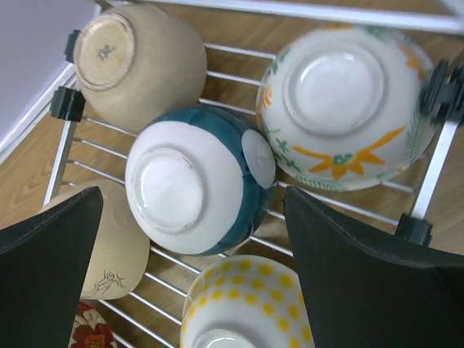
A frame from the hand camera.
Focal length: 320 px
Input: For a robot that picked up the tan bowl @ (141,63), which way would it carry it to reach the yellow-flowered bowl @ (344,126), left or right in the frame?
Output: right
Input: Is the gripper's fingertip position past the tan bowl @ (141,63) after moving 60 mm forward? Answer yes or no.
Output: no
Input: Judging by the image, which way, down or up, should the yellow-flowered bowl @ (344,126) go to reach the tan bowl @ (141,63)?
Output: up
